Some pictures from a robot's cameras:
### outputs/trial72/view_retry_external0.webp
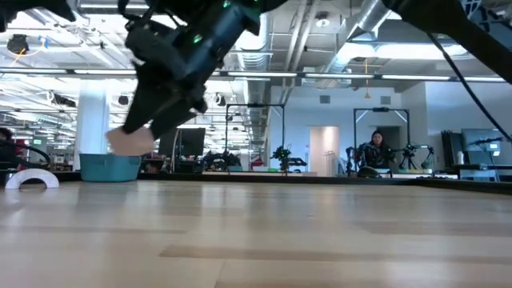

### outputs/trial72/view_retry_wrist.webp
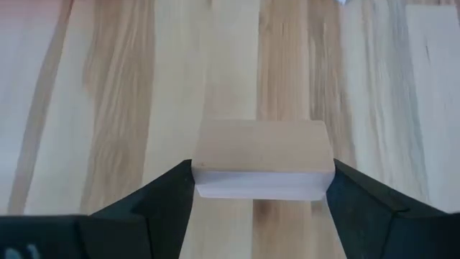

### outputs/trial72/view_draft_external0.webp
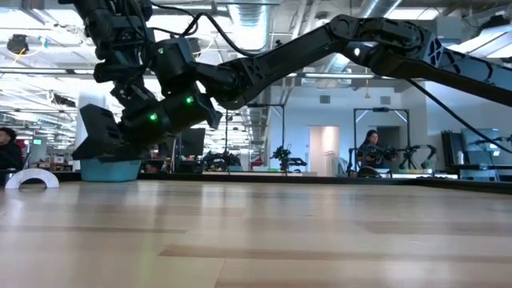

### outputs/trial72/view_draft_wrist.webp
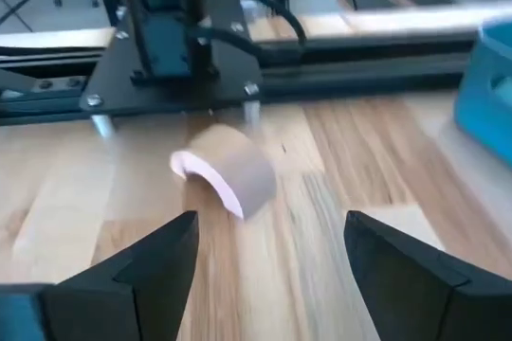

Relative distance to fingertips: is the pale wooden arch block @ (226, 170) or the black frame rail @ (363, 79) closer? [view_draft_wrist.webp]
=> the pale wooden arch block
